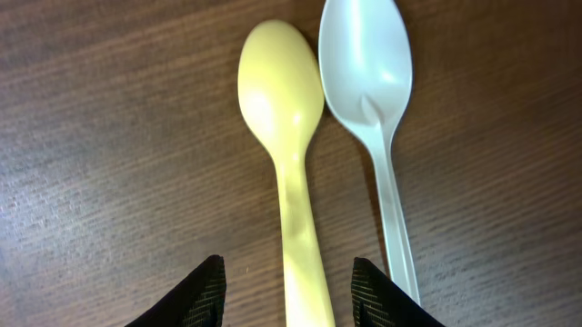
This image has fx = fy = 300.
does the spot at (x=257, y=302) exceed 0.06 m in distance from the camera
yes
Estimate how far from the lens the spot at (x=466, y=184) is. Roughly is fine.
13 cm
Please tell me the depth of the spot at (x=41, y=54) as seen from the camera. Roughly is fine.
12 cm
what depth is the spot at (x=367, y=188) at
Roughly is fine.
13 cm
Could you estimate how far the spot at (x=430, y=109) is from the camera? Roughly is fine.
13 cm
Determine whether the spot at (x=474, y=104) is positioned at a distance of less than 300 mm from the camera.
yes
